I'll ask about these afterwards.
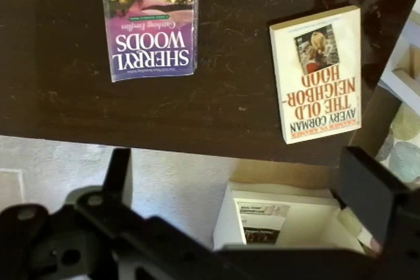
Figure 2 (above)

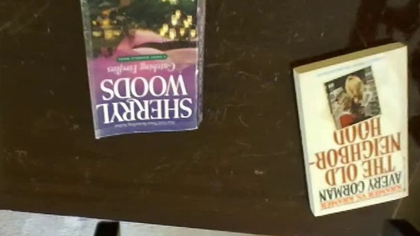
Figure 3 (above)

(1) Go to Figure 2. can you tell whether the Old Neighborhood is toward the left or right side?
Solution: Right.
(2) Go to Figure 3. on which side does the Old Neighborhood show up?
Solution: Right.
